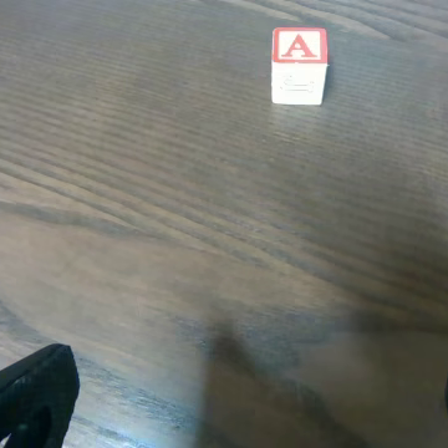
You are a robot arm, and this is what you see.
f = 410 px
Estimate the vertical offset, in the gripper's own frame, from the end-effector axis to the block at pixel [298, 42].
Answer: It's 0.064 m up.
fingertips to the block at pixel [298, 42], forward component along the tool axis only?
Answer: 0.173 m more.
